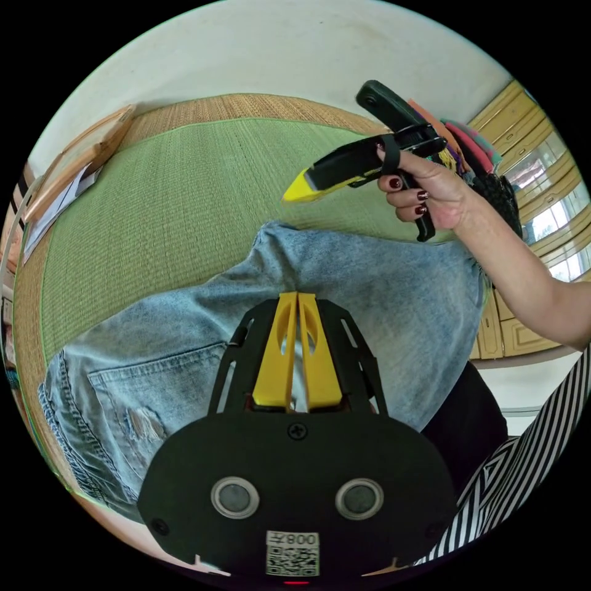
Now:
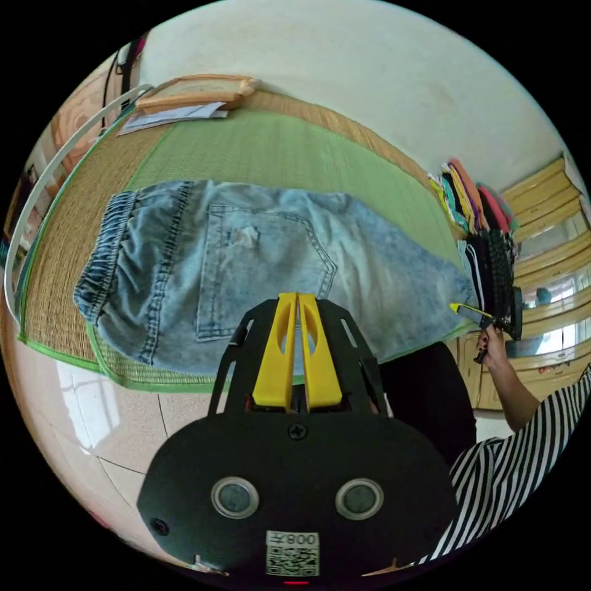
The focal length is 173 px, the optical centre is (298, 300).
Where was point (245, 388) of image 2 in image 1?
on the gripper
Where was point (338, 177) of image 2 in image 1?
[259, 186]
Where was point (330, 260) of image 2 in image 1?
hidden
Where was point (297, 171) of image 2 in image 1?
[187, 214]
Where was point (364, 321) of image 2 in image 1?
hidden
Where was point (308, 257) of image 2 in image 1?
hidden
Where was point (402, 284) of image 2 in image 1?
[402, 334]
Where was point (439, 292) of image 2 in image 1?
[451, 302]
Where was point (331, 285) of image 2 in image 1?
hidden
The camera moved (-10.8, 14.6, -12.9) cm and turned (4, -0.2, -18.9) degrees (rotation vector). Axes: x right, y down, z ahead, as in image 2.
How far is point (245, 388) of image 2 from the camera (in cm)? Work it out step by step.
In image 1: it moves with the camera, so can't triangulate
Estimated depth ≈ 6.4 cm
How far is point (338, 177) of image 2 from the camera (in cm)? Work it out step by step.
In image 1: (259, 186)
Lens distortion: too large to triangulate
Estimated depth ≈ 38.1 cm
